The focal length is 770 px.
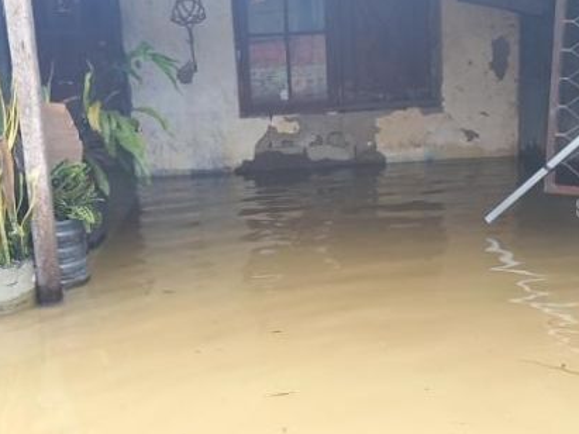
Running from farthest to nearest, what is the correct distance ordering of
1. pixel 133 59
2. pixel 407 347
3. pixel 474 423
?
pixel 133 59 → pixel 407 347 → pixel 474 423

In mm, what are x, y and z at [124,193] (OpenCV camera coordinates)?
(-1276, -181, 6071)

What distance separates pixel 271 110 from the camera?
6.94m

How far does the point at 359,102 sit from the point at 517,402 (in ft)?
16.0

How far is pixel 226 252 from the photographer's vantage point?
4264 mm

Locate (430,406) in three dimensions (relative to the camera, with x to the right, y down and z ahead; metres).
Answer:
(0.44, 0.59, 2.39)

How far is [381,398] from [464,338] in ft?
1.84

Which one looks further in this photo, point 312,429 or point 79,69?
point 79,69

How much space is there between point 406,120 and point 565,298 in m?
3.96

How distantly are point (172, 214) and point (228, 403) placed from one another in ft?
9.79

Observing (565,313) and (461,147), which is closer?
(565,313)

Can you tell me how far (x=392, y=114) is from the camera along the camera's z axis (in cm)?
697

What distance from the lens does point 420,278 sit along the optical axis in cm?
361

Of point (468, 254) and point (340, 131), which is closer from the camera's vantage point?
point (468, 254)

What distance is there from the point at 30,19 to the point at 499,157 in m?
4.77

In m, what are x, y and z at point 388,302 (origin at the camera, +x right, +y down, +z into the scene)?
(0.43, 0.37, 3.32)

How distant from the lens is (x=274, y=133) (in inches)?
274

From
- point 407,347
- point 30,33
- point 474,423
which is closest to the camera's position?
point 474,423

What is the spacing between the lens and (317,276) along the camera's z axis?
370 cm

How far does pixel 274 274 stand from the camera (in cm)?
381

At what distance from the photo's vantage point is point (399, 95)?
23.0ft

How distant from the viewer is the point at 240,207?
17.9 ft

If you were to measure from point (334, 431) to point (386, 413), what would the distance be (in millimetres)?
189
